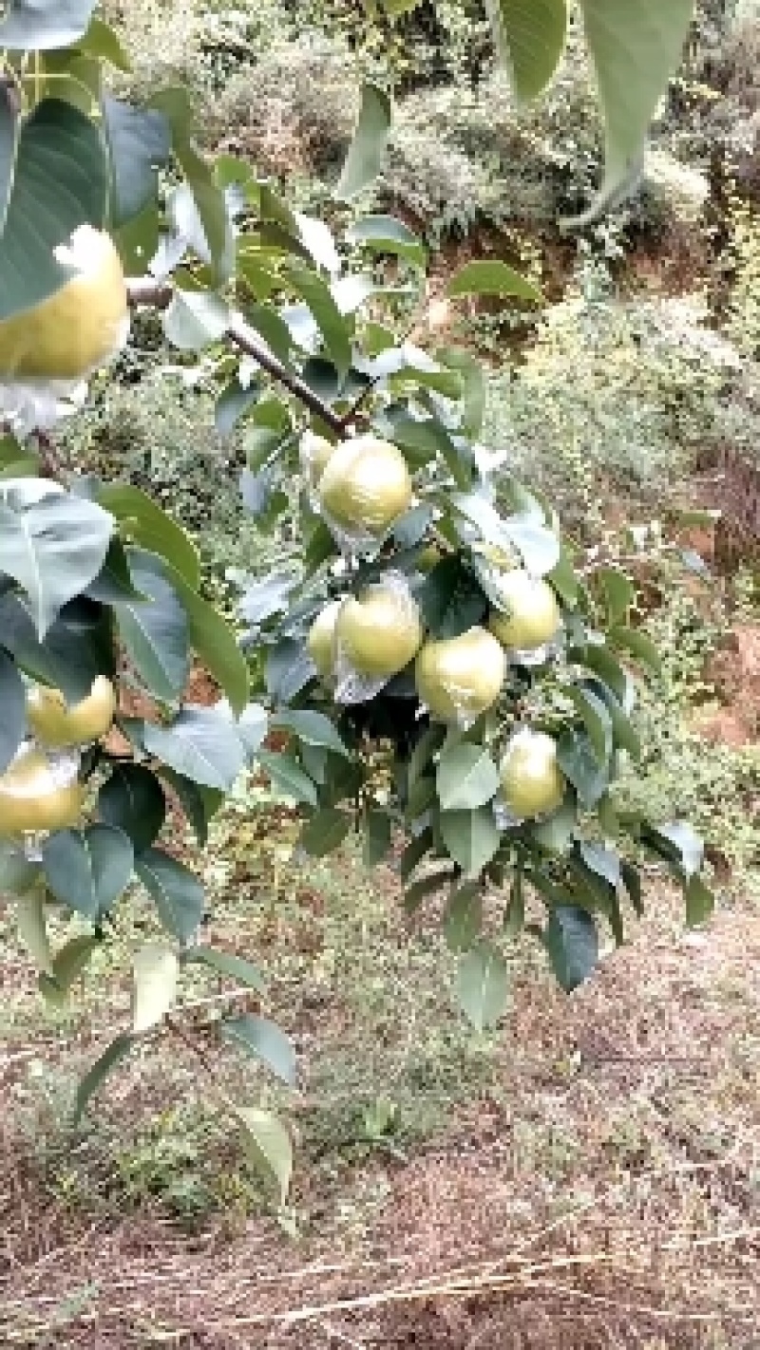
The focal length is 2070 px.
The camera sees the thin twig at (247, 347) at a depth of 5.3 ft.
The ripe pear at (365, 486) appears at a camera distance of 5.5 ft.
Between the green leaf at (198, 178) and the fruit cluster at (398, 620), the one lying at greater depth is the fruit cluster.
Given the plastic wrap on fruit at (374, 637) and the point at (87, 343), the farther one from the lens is the plastic wrap on fruit at (374, 637).
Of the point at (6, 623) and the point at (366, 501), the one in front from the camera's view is the point at (6, 623).
